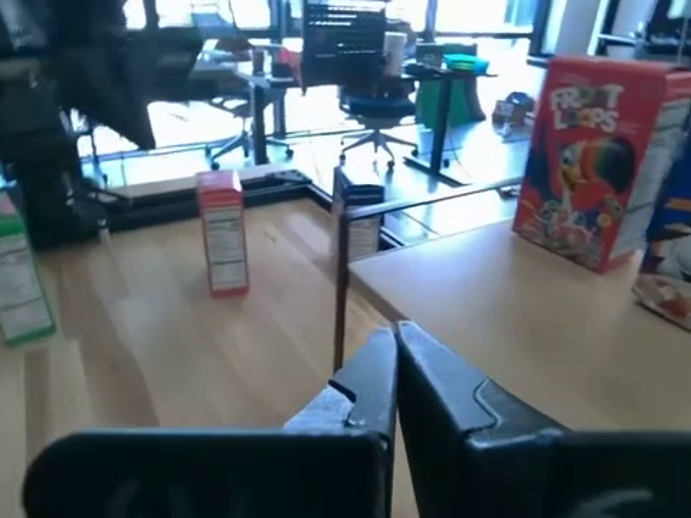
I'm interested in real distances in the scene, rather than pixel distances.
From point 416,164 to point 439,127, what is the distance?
0.323 m

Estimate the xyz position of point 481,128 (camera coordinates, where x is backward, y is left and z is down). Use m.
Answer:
(-4.476, -1.312, -1.254)

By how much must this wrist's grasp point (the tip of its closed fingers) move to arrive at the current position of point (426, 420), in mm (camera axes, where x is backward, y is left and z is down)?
(36, -1, 7)

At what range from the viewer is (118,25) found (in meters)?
0.382

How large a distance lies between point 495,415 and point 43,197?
2.175 ft

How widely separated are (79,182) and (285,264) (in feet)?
0.988

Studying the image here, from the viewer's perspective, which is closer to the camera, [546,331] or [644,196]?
[546,331]

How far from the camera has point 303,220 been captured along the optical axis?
710mm

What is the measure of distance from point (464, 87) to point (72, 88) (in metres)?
3.972

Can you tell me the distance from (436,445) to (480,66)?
3.566 meters

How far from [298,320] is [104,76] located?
280mm

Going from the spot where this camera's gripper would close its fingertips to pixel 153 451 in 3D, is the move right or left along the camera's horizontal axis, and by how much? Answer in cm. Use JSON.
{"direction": "left", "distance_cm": 2.7}

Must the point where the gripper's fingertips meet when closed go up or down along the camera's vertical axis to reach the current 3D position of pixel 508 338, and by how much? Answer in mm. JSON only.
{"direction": "down", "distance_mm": 22}

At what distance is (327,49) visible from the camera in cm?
252.1

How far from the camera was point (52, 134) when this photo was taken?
553 millimetres

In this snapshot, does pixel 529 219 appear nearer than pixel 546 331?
No

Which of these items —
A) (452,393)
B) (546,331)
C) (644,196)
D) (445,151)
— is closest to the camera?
(452,393)

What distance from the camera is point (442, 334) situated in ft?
0.777

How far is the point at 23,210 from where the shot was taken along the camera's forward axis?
57.8 centimetres

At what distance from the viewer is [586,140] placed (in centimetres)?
27.5

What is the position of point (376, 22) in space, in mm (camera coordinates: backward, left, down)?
(-2631, -176, -1339)

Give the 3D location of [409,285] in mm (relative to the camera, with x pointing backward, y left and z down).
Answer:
(-276, -38, 16)

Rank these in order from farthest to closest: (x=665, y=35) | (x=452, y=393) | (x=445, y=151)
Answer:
(x=445, y=151) > (x=665, y=35) > (x=452, y=393)

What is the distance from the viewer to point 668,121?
25.1cm

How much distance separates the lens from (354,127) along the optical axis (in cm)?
376.2

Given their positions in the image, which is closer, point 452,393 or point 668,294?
point 452,393

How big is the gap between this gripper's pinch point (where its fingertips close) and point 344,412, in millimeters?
47
